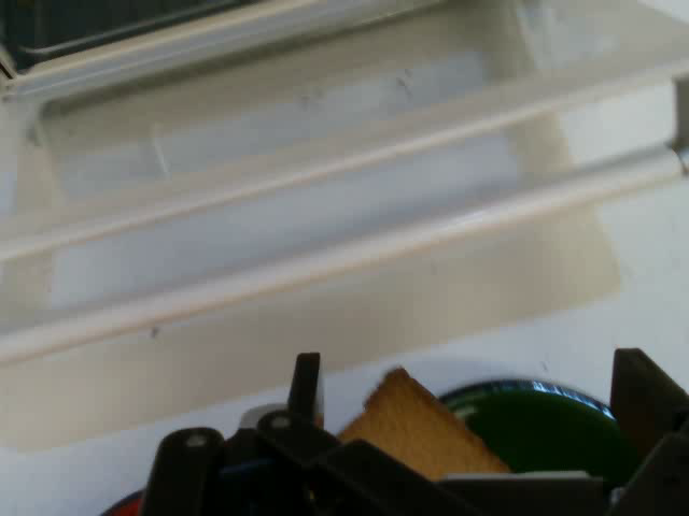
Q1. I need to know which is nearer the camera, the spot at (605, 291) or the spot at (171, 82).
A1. the spot at (605, 291)

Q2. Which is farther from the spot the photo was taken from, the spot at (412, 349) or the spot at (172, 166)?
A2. the spot at (172, 166)

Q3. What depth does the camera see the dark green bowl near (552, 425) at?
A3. 357 mm

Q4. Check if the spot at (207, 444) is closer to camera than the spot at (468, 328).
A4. yes

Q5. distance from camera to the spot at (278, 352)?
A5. 407 mm

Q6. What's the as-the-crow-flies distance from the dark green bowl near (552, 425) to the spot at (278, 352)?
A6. 166 mm

